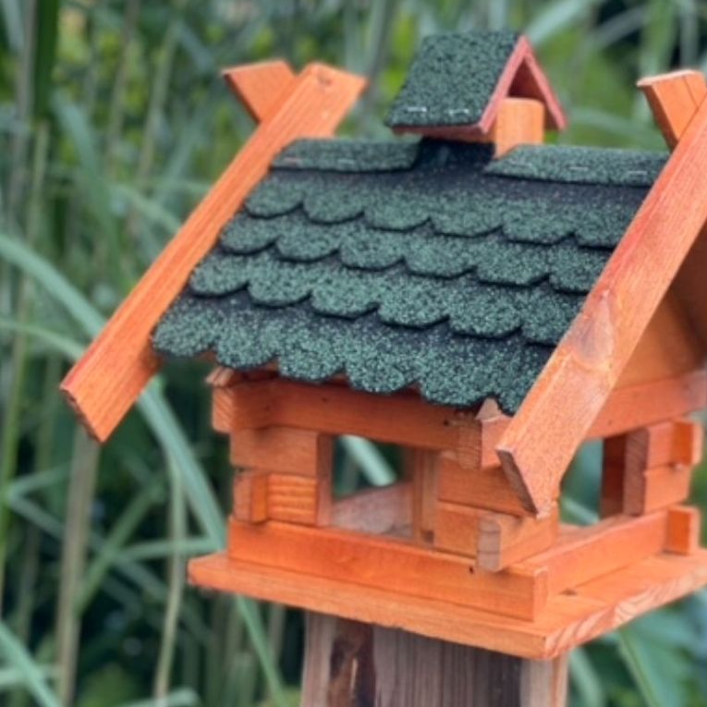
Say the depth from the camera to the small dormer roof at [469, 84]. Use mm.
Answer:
around 1434 millimetres
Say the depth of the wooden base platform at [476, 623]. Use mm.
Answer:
around 1335 millimetres
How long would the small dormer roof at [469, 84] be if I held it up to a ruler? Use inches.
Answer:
around 3.6 inches
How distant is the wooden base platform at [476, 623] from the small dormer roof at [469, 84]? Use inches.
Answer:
around 13.0 inches
